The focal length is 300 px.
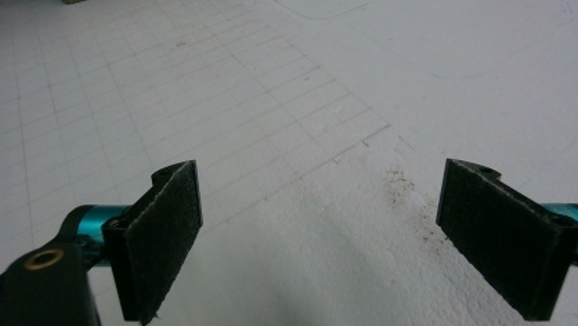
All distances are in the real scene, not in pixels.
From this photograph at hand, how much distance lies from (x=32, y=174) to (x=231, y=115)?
133mm

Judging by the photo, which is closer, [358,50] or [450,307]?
[450,307]

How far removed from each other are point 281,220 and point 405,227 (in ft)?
0.212

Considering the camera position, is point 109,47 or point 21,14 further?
point 21,14

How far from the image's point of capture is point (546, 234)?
62mm

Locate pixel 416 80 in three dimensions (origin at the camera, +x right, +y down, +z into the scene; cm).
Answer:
(9.5, -6.1, 22.3)

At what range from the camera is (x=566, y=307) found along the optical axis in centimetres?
12.8

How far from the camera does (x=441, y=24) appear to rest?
26.8cm

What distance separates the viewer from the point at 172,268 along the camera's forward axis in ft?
0.264

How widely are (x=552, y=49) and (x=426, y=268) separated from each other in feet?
0.723

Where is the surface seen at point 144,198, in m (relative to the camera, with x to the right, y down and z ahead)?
(-0.036, 0.009, 0.074)

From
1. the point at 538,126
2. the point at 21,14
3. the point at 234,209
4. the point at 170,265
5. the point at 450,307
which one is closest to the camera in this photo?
the point at 170,265

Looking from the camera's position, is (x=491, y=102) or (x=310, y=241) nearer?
(x=310, y=241)

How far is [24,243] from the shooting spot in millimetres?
162

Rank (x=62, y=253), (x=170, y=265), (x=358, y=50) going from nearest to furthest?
1. (x=62, y=253)
2. (x=170, y=265)
3. (x=358, y=50)

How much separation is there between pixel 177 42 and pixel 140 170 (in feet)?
0.485

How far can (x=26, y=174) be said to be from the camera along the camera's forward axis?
0.192 meters

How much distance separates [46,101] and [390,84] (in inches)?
10.58

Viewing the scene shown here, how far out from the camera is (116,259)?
0.062 metres

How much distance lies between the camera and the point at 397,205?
0.162 metres

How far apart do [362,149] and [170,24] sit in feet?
0.781

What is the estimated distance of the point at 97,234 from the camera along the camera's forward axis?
69 millimetres

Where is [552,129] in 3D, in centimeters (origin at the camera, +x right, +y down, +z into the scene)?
(16.5, -2.1, 18.7)
